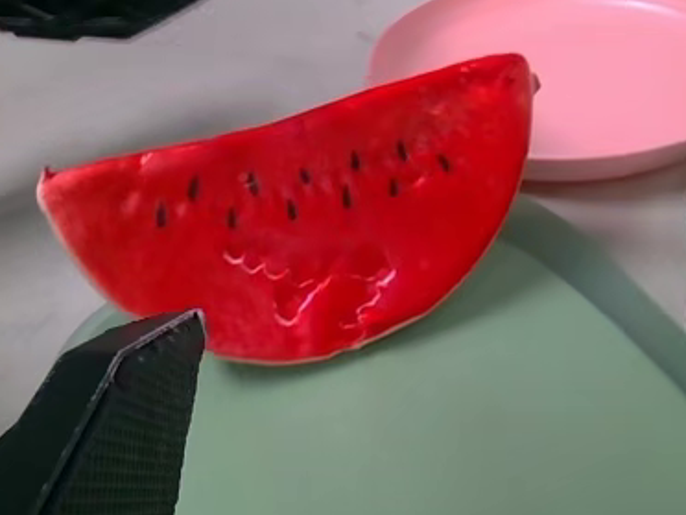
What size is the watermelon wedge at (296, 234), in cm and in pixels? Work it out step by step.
Physical span ~ 14.1 cm
Opposite edges: (98, 286), (518, 178)
Apparent span = sqrt((518 - 98)**2 + (286 - 178)**2) = 434 px
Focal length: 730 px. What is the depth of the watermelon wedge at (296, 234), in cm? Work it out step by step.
Distance = focal length * physical span / apparent span = 730 * 14.1 / 434 = 23.7 cm
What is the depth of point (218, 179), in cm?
22.5
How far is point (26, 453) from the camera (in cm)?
6.3
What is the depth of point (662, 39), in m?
0.377
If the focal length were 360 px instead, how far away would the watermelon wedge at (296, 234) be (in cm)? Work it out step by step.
Distance = focal length * physical span / apparent span = 360 * 14.1 / 434 = 11.7 cm
